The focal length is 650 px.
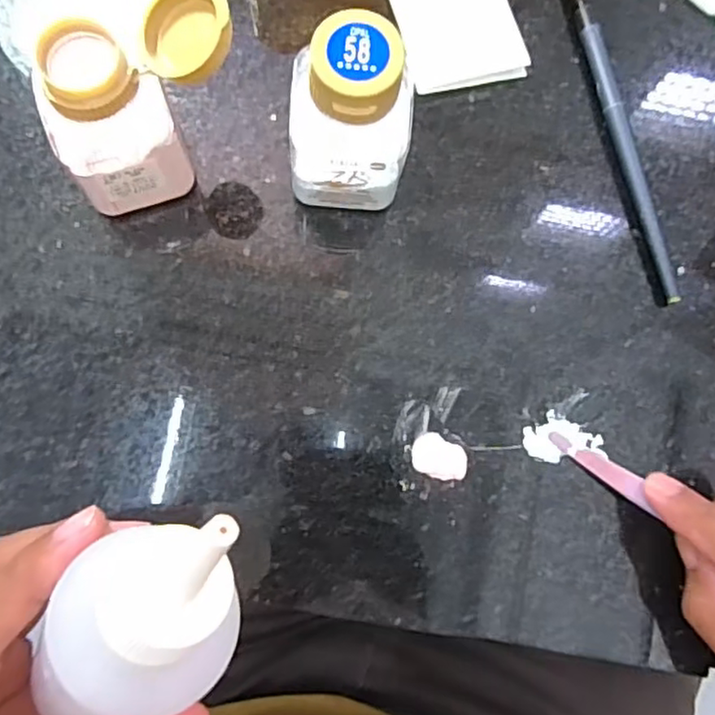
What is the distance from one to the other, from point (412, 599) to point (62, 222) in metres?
0.200

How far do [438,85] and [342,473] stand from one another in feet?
0.541

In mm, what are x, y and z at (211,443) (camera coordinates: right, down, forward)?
(-56, 33, 246)

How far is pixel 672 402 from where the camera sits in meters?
0.261

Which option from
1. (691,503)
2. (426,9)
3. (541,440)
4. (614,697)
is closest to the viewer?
(691,503)

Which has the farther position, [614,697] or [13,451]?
[614,697]

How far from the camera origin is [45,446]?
240 millimetres

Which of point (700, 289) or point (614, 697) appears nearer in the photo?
point (700, 289)

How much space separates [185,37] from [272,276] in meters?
0.089

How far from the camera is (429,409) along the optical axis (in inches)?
9.98

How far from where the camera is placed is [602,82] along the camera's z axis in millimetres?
277

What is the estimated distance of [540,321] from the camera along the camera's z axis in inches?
10.36

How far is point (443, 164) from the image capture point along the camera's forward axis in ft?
0.892

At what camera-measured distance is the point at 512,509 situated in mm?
249

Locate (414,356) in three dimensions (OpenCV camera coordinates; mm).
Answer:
(22, 0, 257)

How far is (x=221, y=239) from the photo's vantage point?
259 mm

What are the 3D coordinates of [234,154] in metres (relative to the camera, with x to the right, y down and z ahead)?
(-0.050, -0.082, 0.266)

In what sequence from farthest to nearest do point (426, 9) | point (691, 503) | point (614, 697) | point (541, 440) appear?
point (614, 697)
point (426, 9)
point (541, 440)
point (691, 503)

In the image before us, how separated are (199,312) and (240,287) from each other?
19 mm

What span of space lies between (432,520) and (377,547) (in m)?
0.023

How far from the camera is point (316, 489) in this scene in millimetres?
244

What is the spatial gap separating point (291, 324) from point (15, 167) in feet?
0.414

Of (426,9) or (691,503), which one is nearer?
(691,503)
